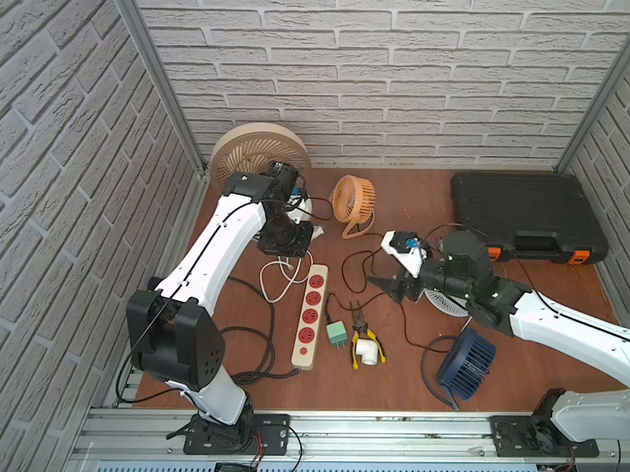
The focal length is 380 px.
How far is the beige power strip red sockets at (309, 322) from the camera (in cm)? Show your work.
Real size ~ 22.4 cm
Opposite edges: (301, 370), (317, 274)
Size in the image = sqrt((317 - 301)**2 + (370 - 274)**2) = 97 px
Distance from the camera = focal length * real size / size in the image = 380 * 22.4 / 97 = 87.8 cm
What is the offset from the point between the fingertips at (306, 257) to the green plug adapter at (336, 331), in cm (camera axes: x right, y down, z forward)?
6.2, 17.8, 5.0
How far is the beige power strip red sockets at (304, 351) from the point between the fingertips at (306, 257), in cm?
20.9
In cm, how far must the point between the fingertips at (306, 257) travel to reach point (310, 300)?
14.6
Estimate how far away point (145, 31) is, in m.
0.91
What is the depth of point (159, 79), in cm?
98.6
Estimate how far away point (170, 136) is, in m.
1.09
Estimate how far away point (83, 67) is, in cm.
73.9
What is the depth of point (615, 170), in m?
1.01
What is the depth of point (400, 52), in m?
0.97
